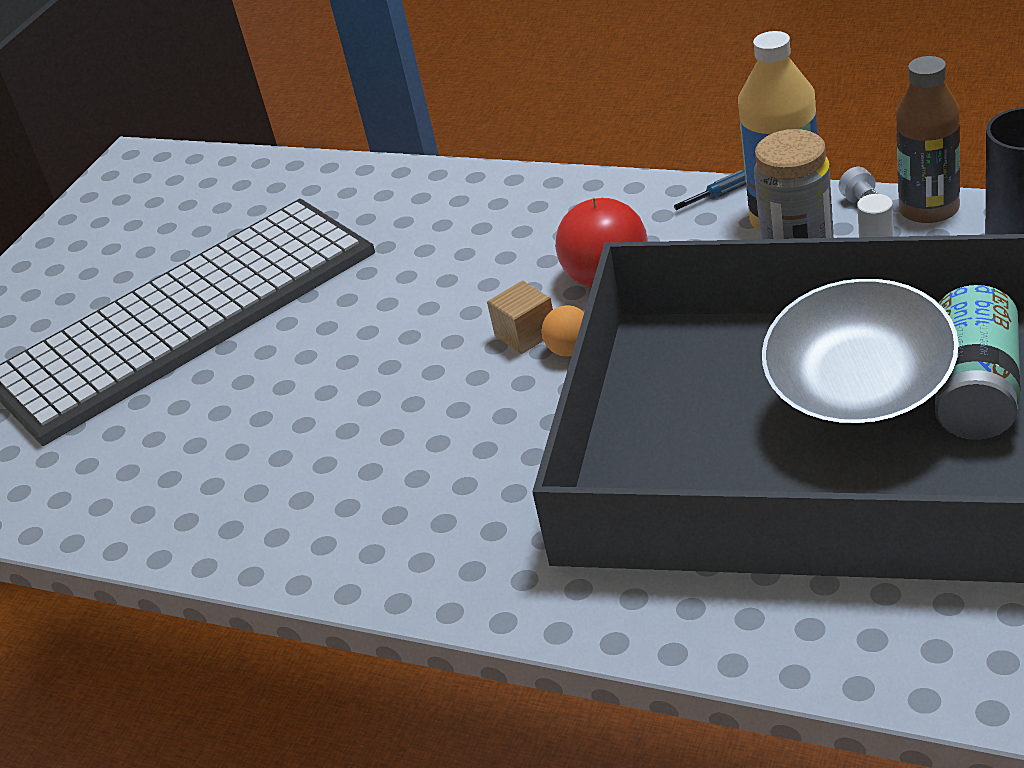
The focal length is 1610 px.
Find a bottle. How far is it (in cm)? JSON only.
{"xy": [928, 144], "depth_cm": 136.2}
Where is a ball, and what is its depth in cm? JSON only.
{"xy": [562, 329], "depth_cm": 132.8}
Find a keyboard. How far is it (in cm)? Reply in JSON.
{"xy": [175, 318], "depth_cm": 147.5}
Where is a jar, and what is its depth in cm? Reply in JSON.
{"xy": [793, 186], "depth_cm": 130.7}
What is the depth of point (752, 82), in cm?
136.6
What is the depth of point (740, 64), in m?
3.183
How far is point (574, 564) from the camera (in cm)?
116.4
